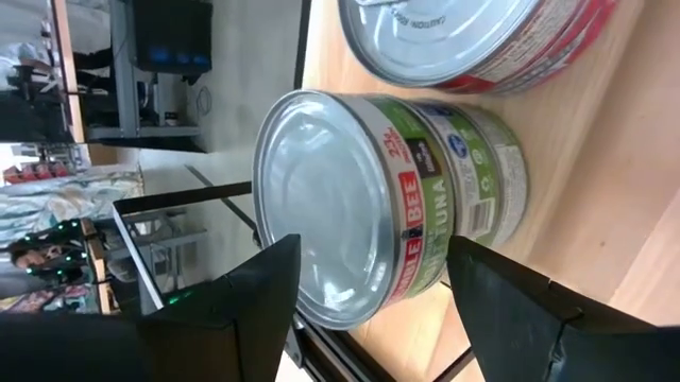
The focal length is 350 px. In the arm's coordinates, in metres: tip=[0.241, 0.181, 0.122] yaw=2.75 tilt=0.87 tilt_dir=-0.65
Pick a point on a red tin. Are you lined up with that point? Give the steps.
Red tin: pixel (478, 44)
Where the gripper would land if lowered straight down: (374, 253)
Offset right in the picture ≈ 0.018 m
Offset up in the picture ≈ 0.064 m
Picture right, in the arm's axes = (cos(yaw), sin(yaw)) = (cos(2.75), sin(2.75)) = (-0.924, 0.382)
Picture up, in the arm's axes = (-sin(yaw), cos(yaw)) = (-0.382, -0.924)
Move = offset right × picture right + offset up × picture up = 0.018 × (-0.924, 0.382) + 0.064 × (-0.382, -0.924) = (-0.041, -0.052) m
New position = tip + move = (0.241, 0.181) + (-0.041, -0.052) = (0.200, 0.129) m
Distance to move = √((-0.041)² + (-0.052)²) = 0.066 m
Lined up (within 0.02 m)? 0.066 ≥ 0.02, so no
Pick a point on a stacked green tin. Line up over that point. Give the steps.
Stacked green tin: pixel (425, 191)
Where the gripper would land if lowered straight down: (374, 253)
Offset right in the picture ≈ 0.012 m
Offset up in the picture ≈ 0.020 m
Picture right, in the arm's axes = (cos(yaw), sin(yaw)) = (cos(2.75), sin(2.75)) = (-0.924, 0.382)
Picture up, in the arm's axes = (-sin(yaw), cos(yaw)) = (-0.382, -0.924)
Move = offset right × picture right + offset up × picture up = 0.012 × (-0.924, 0.382) + 0.020 × (-0.382, -0.924) = (-0.019, -0.014) m
New position = tip + move = (0.241, 0.181) + (-0.019, -0.014) = (0.222, 0.167) m
Distance to move = √((-0.019)² + (-0.014)²) = 0.024 m
Lined up to begin with (within 0.02 m)? 0.024 ≥ 0.02, so no
